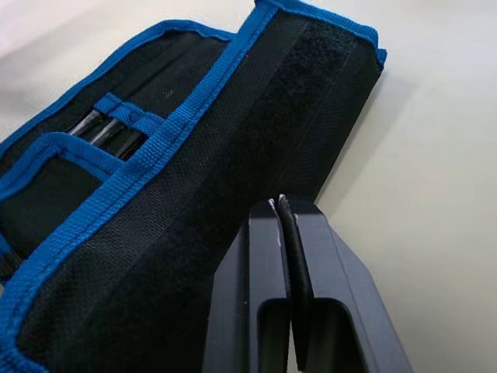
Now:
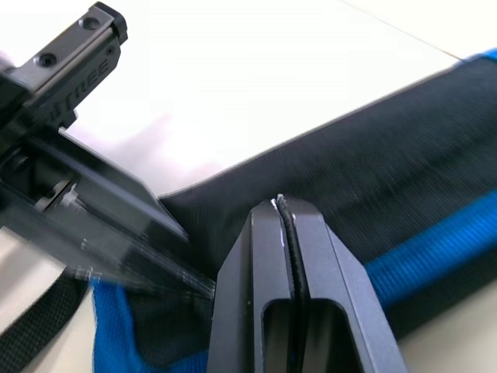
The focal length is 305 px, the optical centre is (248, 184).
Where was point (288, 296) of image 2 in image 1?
on the gripper
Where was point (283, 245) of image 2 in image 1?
on the gripper
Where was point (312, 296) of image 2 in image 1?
on the gripper
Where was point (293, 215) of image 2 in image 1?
on the gripper
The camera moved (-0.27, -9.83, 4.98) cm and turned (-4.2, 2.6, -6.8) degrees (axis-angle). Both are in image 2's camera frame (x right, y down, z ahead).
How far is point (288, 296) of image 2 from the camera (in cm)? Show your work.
In image 1: it moves with the camera, so can't triangulate
Depth by eye ≈ 5.8 cm
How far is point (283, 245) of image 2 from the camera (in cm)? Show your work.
In image 1: it moves with the camera, so can't triangulate
Depth by eye ≈ 6.8 cm
